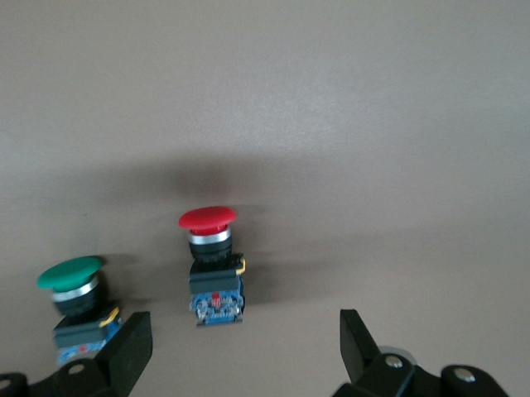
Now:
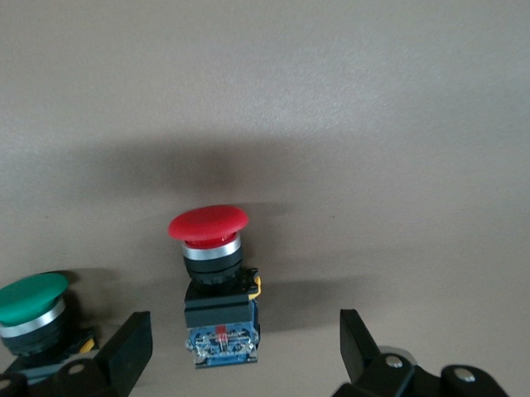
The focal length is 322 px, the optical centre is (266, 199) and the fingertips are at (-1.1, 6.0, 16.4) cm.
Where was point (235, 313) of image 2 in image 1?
[226, 283]
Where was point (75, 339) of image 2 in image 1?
[104, 307]
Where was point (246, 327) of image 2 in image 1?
[234, 294]
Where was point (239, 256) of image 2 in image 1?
[230, 242]
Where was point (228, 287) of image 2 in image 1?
[221, 264]
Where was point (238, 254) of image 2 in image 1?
[228, 240]
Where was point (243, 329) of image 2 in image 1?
[232, 295]
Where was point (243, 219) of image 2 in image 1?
[233, 216]
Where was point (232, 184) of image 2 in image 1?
[225, 191]
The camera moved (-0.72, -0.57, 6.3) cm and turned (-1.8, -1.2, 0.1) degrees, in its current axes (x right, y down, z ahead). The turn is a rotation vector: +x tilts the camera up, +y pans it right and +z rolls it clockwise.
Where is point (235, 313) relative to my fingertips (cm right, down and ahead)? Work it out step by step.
Same point in image 1: (226, 283)
Lens distortion: small
Without the rotation = (226, 283) rotated by (1.8, 1.2, -0.1) degrees = (233, 272)
Disparity in y = 272 − 313 = -41 px
Pixels from centre = 272 − 199 = 73 px
Depth = (focal length × move down − pixels from centre × move ahead) ÷ disparity = (322 × (-0.57) − 73 × 6.3) ÷ (-41) = (-183.54 − 459.9) ÷ (-41) = -643.44 ÷ (-41) = 15.7 cm
Right of the camera = (x − centre x) × depth ÷ focal length = (235 − 266) × 15.7 ÷ 322 = -1.5 cm
Down from the camera = (y − centre y) × depth ÷ focal length = (313 − 199) × 15.7 ÷ 322 = 5.6 cm
Offset = (right, down, depth) − fingertips = (-1.5, 5.6, 15.7) − (-1.1, 6.0, 16.4) = (-0.4, -0.4, -0.7) cm
Is that point where the fingertips would close? yes
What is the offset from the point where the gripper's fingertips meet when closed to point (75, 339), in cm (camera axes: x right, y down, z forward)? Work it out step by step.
Same point in image 1: (104, 307)
Lens distortion: small
Without the rotation = (104, 307) rotated by (1.8, 1.2, -0.1) degrees = (114, 295)
Disparity in y = 295 − 339 = -44 px
Pixels from centre = 295 − 199 = 96 px
Depth = (focal length × move down − pixels from centre × move ahead) ÷ disparity = (322 × (-0.57) − 96 × 6.3) ÷ (-44) = (-183.54 − 604.8) ÷ (-44) = -788.34 ÷ (-44) = 17.9 cm
Right of the camera ≈ -10.8 cm
Down from the camera ≈ 7.9 cm
Offset = (right, down, depth) − fingertips = (-10.8, 7.9, 17.9) − (-1.1, 6.0, 16.4) = (-9.7, 1.9, 1.5) cm
Is that point where the fingertips would close? no
